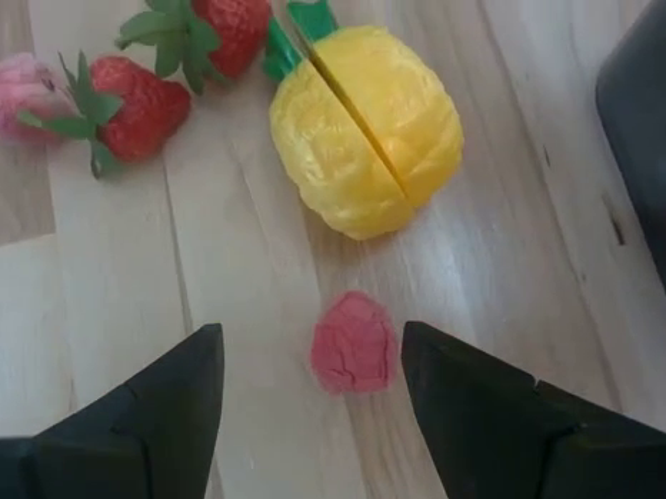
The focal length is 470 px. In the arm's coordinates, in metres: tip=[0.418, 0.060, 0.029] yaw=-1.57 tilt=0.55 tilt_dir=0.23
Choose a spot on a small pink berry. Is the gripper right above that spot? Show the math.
Small pink berry: at (353, 343)
Spot straight below the gripper: (319, 339)
Offset right in the picture ≈ 0.010 m
Offset up in the picture ≈ -0.001 m
Picture right, in the arm's axes = (cos(yaw), sin(yaw)) = (cos(-1.57), sin(-1.57)) = (0.001, -1.000)
Picture up, in the arm's axes = (-sin(yaw), cos(yaw)) = (1.000, 0.001)
Move = offset right × picture right + offset up × picture up = 0.010 × (0.001, -1.000) + (-0.001) × (1.000, 0.001) = (-0.001, -0.010) m
New position = tip + move = (0.418, 0.060) + (-0.001, -0.010) = (0.417, 0.050) m
Distance to move = √((-0.001)² + (-0.010)²) = 0.010 m
Lined up (within 0.02 m)? 0.010 < 0.02, so yes
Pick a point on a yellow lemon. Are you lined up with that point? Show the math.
Yellow lemon: at (369, 130)
Spot straight below the gripper: (319, 339)
Offset right in the picture ≈ 0.014 m
Offset up in the picture ≈ 0.051 m
Picture right, in the arm's axes = (cos(yaw), sin(yaw)) = (cos(-1.57), sin(-1.57)) = (0.001, -1.000)
Picture up, in the arm's axes = (-sin(yaw), cos(yaw)) = (1.000, 0.001)
Move = offset right × picture right + offset up × picture up = 0.014 × (0.001, -1.000) + 0.051 × (1.000, 0.001) = (0.051, -0.014) m
New position = tip + move = (0.418, 0.060) + (0.051, -0.014) = (0.469, 0.046) m
Distance to move = √(0.051² + (-0.014)²) = 0.053 m
Lined up (within 0.02 m)? 0.053 ≥ 0.02, so no
